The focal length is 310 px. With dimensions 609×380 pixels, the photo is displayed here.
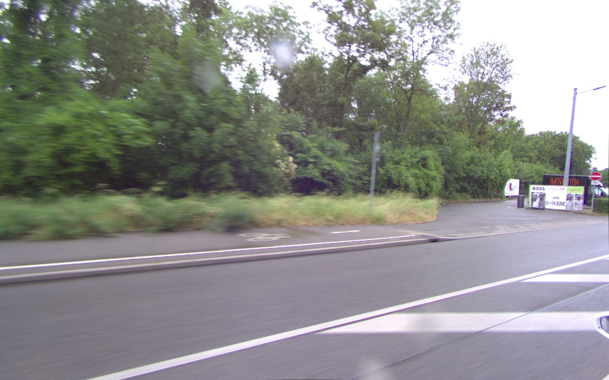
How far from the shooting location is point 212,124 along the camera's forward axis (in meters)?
12.0

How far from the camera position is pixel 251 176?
44.8 ft

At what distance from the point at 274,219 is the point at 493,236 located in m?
7.27

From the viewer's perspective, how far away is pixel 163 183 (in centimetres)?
1191

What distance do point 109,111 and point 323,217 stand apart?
874cm

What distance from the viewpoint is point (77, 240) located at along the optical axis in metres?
6.77

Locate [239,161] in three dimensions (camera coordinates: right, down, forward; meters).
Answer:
(-2.69, -1.15, 12.39)

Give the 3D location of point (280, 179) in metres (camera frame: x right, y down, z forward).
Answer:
(-1.34, -0.63, 15.90)

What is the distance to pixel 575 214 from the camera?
66.9ft

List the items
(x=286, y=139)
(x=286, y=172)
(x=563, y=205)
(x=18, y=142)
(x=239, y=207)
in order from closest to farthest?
(x=239, y=207)
(x=18, y=142)
(x=286, y=172)
(x=286, y=139)
(x=563, y=205)

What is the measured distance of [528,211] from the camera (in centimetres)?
2092

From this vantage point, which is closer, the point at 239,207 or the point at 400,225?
the point at 239,207

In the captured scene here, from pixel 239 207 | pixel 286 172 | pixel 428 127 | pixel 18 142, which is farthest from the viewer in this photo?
pixel 428 127

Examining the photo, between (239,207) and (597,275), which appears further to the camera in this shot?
(239,207)

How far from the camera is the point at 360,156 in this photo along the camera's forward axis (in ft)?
76.7

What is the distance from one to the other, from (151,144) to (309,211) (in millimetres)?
6150

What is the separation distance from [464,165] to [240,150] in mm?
32074

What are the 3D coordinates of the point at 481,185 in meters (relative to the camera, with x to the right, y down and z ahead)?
(21.43, -0.81, 38.24)

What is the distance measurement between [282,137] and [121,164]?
8890 mm

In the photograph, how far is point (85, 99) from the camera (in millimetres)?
10869

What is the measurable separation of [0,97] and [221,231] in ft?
29.0

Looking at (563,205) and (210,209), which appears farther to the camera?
(563,205)

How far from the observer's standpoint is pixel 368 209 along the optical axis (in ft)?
41.2
